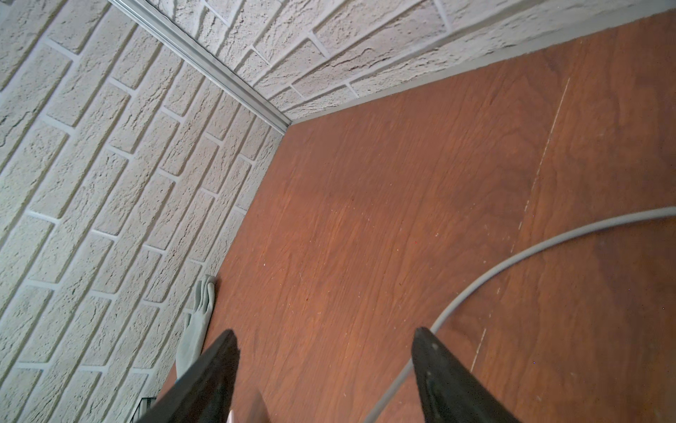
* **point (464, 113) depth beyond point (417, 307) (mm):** 43
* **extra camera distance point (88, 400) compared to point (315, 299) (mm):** 244
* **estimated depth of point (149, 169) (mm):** 528
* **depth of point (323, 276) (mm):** 281
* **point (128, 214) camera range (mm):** 517
